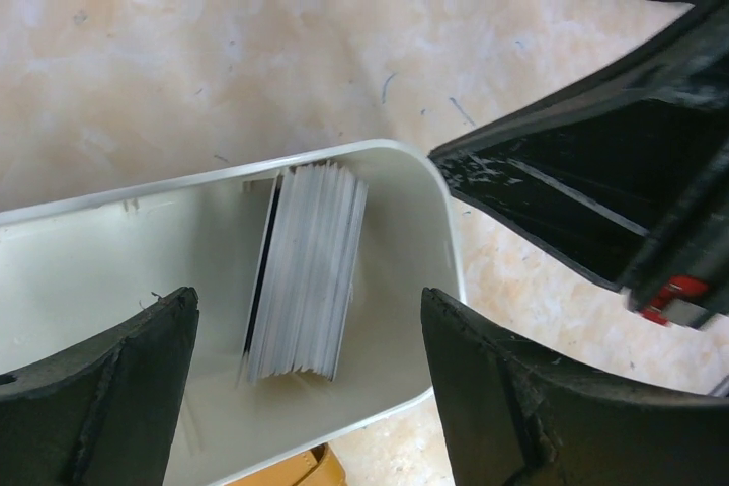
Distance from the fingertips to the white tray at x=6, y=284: 13.2 cm.
